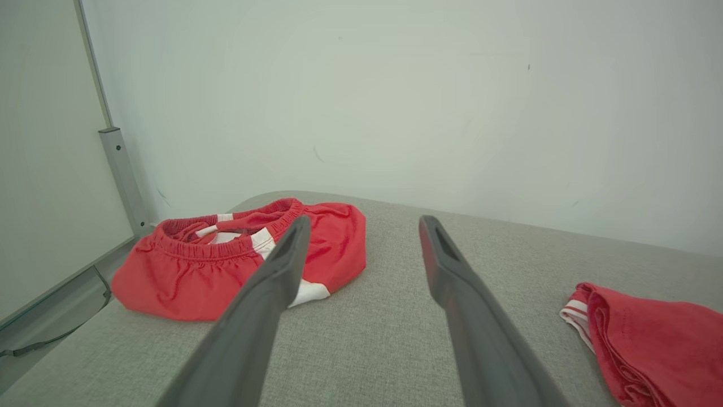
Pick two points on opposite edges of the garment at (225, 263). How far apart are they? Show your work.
Actual size ≈ 22.4 cm
Endpoints: (112, 284), (365, 238)
Apparent size = √((365 - 112)² + (284 - 238)²) = 257 px
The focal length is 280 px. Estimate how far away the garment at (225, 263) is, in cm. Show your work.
Distance = focal length × actual size / apparent size = 280 × 22.4 / 257 = 24.4 cm
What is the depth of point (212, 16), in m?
0.510
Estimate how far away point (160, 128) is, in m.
0.629
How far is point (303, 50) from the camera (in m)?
0.508
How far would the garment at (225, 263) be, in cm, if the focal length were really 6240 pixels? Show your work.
Distance = focal length × actual size / apparent size = 6240 × 22.4 / 257 = 543.9 cm
